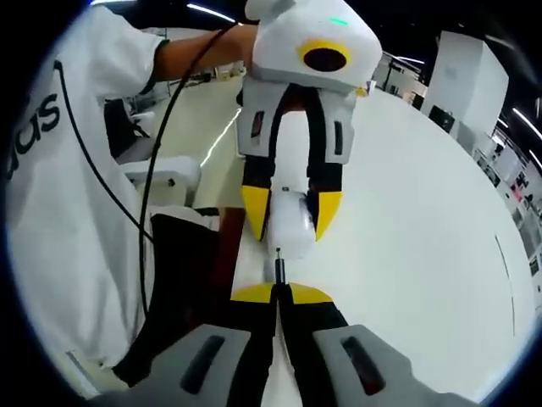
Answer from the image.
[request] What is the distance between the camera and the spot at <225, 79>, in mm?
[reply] 3778 mm.
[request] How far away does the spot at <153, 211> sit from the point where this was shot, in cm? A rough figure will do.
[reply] 30 cm.
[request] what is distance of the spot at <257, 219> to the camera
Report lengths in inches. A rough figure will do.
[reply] 6 in.
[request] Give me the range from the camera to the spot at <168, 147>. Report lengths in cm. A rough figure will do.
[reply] 161 cm.
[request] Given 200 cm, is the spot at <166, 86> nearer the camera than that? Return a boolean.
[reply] False
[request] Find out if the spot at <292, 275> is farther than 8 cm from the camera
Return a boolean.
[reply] True
